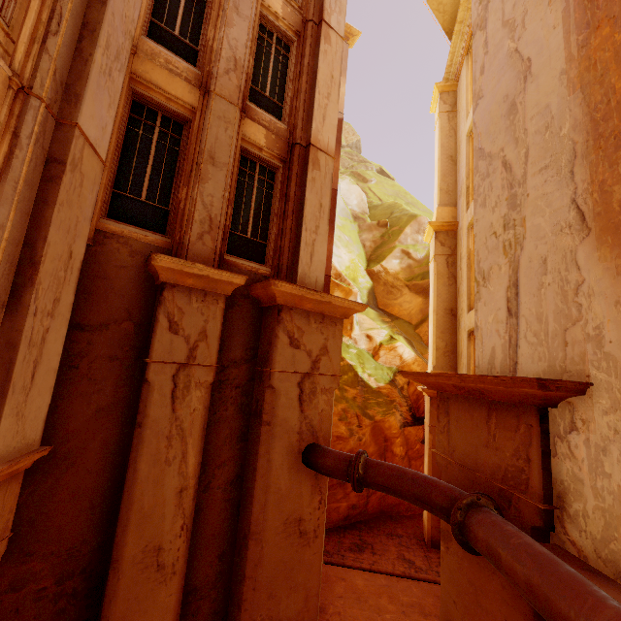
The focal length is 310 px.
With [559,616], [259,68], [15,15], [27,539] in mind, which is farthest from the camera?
[259,68]

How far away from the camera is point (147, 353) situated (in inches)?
214

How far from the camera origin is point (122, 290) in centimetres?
539

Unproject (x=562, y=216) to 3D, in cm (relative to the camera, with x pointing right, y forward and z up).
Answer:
(323, 399, 120)

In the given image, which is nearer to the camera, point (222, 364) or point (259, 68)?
point (222, 364)

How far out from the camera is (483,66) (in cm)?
607

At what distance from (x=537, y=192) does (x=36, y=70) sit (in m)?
6.37

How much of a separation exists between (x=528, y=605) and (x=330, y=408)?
426cm

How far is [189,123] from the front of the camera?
648 cm

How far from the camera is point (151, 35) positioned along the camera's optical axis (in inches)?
250

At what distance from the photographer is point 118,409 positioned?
5191 mm

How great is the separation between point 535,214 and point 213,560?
8.04m

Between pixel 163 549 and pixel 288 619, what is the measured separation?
3.05 m

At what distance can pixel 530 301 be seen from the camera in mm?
4344

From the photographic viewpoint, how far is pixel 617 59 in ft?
11.5

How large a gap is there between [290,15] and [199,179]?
19.6ft

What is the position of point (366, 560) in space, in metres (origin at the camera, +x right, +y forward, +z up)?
(1.79, 9.95, -8.01)

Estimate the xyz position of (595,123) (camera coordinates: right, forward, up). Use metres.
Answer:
(3.38, 3.68, 2.21)

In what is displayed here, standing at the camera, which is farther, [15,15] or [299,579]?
[299,579]

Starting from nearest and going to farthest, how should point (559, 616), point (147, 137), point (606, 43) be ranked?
point (559, 616) → point (606, 43) → point (147, 137)

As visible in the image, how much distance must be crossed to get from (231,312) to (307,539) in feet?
16.3

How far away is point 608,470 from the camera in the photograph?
10.3 ft
